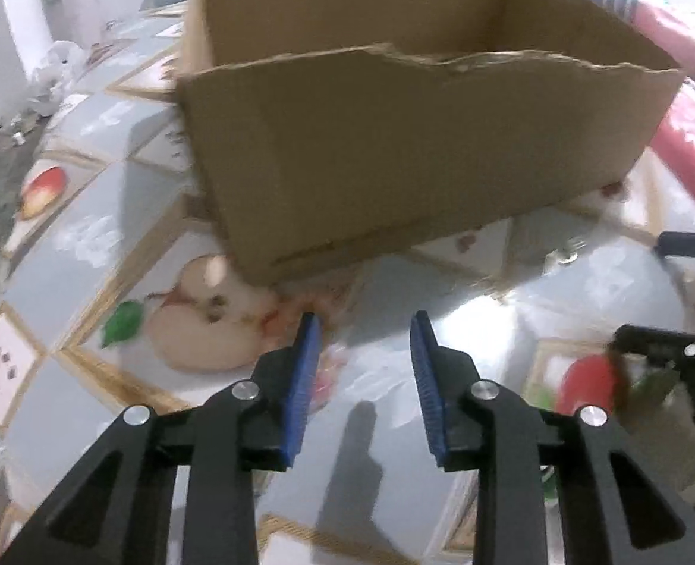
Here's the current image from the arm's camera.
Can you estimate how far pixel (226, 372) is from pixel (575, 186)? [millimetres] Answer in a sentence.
Between pixel (575, 186) and pixel (226, 372), the distance is 236 mm.
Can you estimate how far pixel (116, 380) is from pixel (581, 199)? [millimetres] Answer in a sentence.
Between pixel (581, 199) and pixel (116, 380), the distance is 310 mm.
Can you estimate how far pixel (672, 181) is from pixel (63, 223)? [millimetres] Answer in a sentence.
Between pixel (63, 223) and pixel (672, 181), the distance is 517 mm.
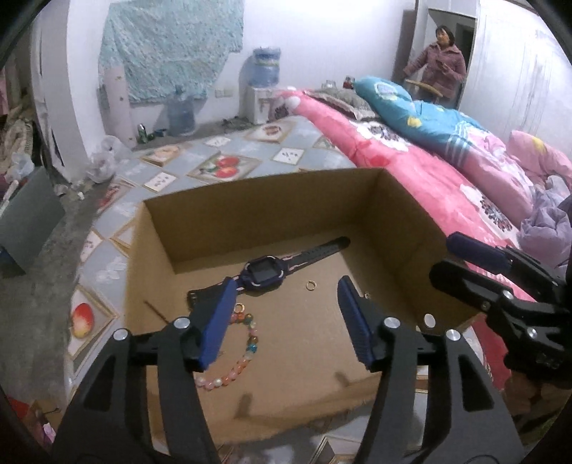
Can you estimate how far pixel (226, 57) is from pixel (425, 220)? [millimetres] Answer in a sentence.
Between pixel (425, 220) and pixel (226, 57), the distance is 2088 mm.
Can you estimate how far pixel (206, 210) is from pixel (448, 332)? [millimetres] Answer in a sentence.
Between pixel (448, 332) and pixel (206, 210), the distance is 237 mm.
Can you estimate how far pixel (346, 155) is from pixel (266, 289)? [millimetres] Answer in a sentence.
Between pixel (266, 289) and pixel (346, 155), the distance is 406 mm.
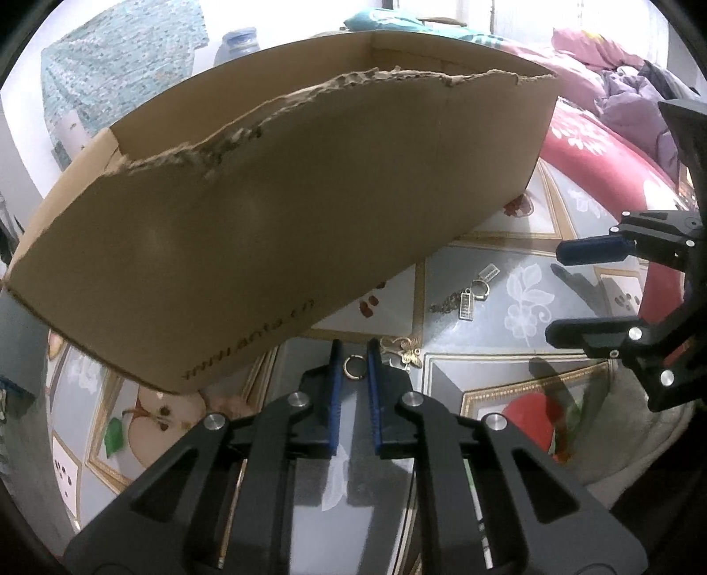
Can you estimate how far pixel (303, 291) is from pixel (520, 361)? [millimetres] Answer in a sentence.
Between pixel (520, 361) and pixel (303, 291), the distance is 117 mm.
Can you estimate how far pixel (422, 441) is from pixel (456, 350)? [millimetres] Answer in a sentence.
Between pixel (456, 350) and pixel (422, 441), the distance is 75 mm.
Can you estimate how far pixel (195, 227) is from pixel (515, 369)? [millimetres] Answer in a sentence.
Between pixel (515, 369) and pixel (195, 227), the distance is 152 mm.
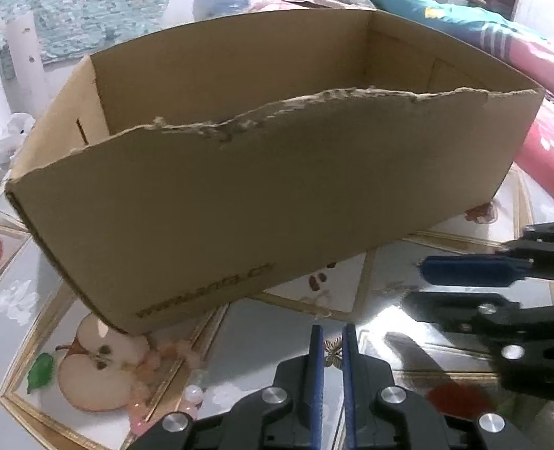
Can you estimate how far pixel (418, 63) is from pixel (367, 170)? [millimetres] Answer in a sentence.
Between pixel (367, 170) and pixel (418, 63), the distance is 199 mm.
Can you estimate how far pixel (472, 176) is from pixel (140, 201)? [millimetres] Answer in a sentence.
Between pixel (140, 201) and pixel (472, 176), the distance is 198 mm.
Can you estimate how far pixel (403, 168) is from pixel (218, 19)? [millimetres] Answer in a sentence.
Between pixel (218, 19) and pixel (403, 168), the distance is 228 mm.
